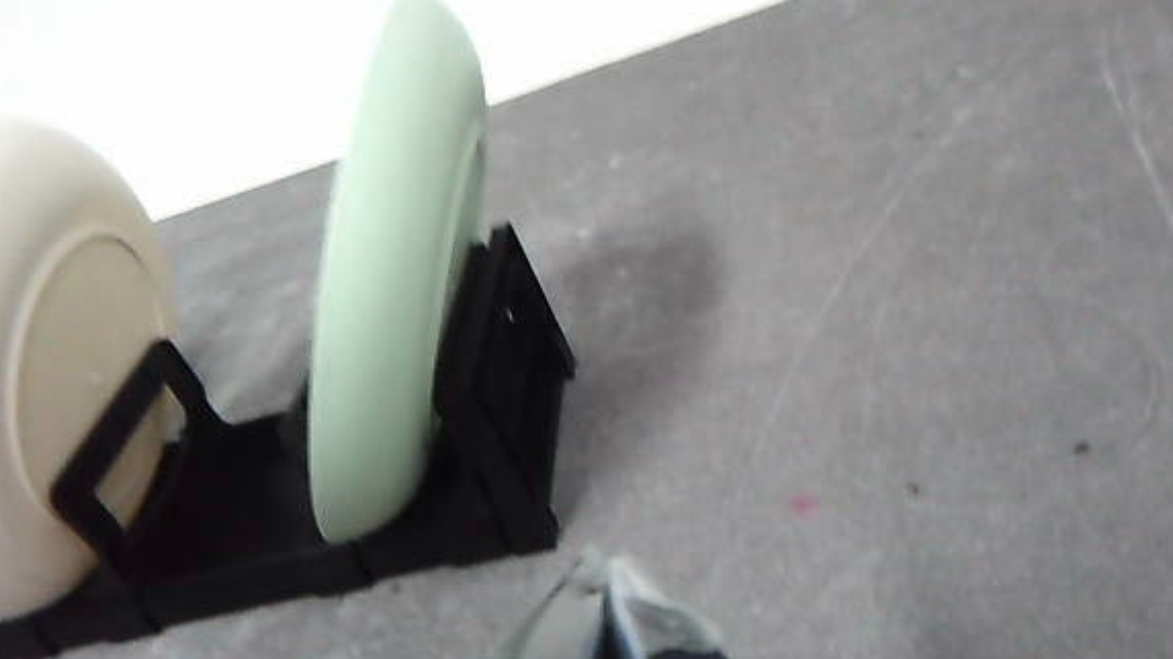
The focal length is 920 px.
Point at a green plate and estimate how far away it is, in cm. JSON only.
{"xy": [398, 265], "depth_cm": 25.8}
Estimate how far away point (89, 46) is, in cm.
75.3
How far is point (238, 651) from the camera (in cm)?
36.3
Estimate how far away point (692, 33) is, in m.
0.74
